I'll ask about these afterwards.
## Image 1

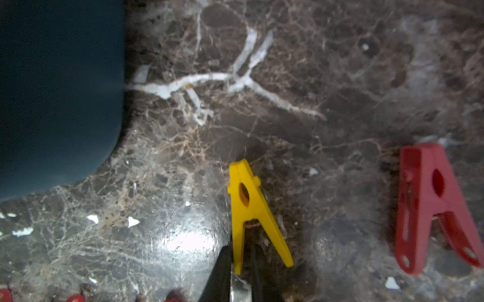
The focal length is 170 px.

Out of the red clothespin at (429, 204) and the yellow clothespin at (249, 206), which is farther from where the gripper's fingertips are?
The red clothespin.

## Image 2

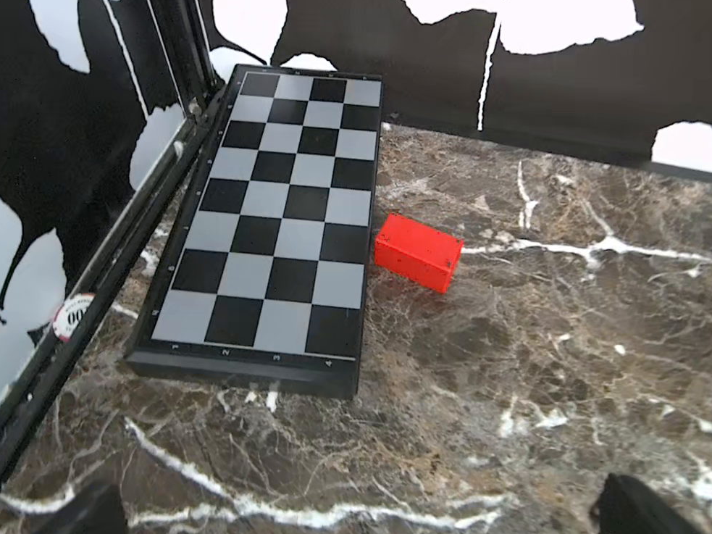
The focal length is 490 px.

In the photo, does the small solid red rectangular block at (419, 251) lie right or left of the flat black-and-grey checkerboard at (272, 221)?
Right.

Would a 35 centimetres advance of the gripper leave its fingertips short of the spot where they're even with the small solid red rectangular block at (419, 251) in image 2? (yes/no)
No.

